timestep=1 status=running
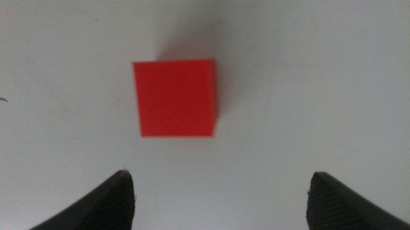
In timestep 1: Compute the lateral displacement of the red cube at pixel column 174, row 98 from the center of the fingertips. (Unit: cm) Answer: 2.5 centimeters to the left
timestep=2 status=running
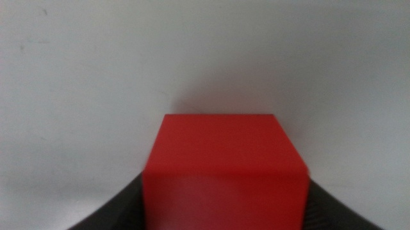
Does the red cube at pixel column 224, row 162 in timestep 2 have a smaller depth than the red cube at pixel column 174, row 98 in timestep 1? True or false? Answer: true
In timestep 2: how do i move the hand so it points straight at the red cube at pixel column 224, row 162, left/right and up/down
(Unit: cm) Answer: 0.0 centimeters to the right; 2.7 centimeters up
